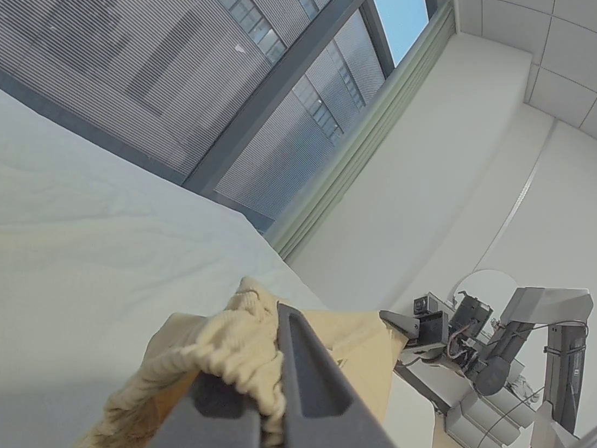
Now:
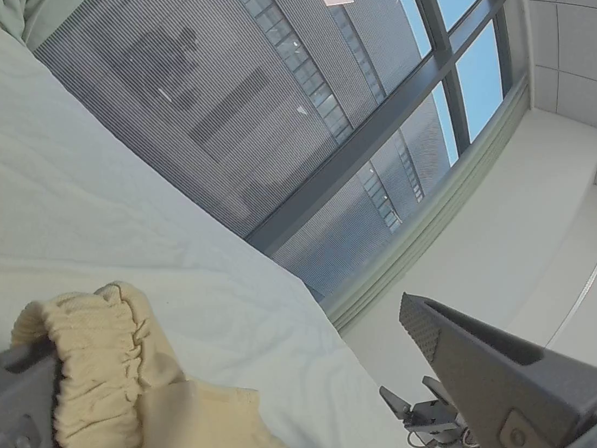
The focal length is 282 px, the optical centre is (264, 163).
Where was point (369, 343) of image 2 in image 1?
[318, 265]
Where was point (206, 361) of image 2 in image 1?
[125, 284]
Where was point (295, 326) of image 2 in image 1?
[226, 252]
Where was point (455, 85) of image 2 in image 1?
[372, 12]
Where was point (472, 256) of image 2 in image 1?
[404, 174]
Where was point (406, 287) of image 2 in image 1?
[344, 208]
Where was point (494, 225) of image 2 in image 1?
[423, 144]
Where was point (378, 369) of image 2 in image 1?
[329, 284]
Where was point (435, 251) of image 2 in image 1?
[369, 172]
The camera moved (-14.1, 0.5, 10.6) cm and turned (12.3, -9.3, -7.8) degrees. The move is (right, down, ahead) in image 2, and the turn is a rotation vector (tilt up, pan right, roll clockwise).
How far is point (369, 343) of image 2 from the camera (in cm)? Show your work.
Match in image 1: (318, 265)
Lens distortion: too large to triangulate
Depth ≈ 172.6 cm
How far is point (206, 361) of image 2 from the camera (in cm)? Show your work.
Match in image 1: (125, 284)
Lens distortion: too large to triangulate
Depth ≈ 37.0 cm
